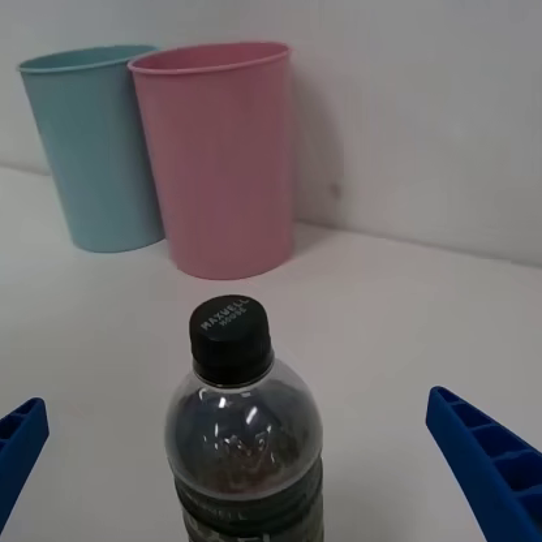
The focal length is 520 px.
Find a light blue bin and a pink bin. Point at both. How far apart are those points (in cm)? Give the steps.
Light blue bin: pixel (89, 121), depth ≈ 54.8 cm
Pink bin: pixel (219, 142), depth ≈ 47.8 cm
Gap in the image plane ≈ 14.7 cm
Depth gap = 54.8 - 47.8 = 7.0 cm
Straight-line distance = √(gap in the image plane² + depth gap²) = √(14.7² + 7.0²) = 16.3 cm
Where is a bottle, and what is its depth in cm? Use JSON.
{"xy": [242, 448], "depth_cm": 19.6}
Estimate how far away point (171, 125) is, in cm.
48.0
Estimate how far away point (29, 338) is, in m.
0.50
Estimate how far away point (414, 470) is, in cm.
33.0
